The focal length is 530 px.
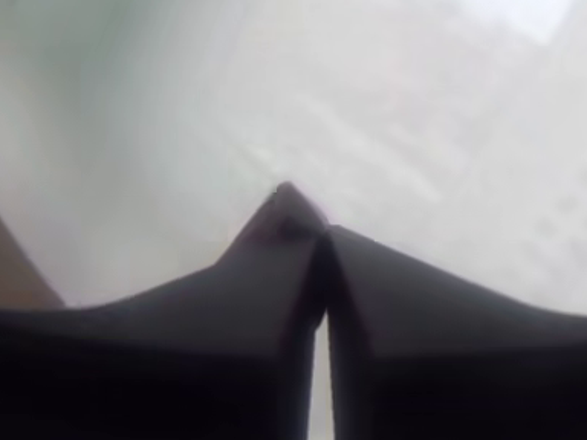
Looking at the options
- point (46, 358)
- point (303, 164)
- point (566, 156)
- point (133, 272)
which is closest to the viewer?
point (46, 358)

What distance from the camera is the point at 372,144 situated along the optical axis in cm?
54.5

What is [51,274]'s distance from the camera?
0.874m

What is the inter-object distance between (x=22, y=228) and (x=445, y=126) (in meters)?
0.776

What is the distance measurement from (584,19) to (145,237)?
620 millimetres

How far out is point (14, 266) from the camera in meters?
0.625

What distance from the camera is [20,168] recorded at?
0.861 meters

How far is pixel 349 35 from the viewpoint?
527 mm

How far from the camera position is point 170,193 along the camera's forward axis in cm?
69.5

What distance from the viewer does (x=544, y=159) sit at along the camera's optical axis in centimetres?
46.8

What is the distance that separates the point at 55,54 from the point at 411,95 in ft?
1.891

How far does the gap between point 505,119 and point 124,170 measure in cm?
51.6

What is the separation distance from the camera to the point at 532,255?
1.631ft

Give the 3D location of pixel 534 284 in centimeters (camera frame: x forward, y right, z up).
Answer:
(50.3, 24.5, -7.7)

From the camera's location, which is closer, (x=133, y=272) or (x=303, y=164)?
(x=303, y=164)

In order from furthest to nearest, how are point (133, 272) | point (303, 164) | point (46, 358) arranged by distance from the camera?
1. point (133, 272)
2. point (303, 164)
3. point (46, 358)

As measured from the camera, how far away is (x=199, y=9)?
605 millimetres

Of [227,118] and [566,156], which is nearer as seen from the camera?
[566,156]

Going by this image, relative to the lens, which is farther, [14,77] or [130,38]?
[14,77]

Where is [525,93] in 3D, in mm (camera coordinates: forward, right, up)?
(460, 223, 115)

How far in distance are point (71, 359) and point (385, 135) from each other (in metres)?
0.518

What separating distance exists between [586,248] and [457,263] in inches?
5.34

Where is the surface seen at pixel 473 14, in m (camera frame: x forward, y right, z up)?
(0.461, 0.176, 0.196)
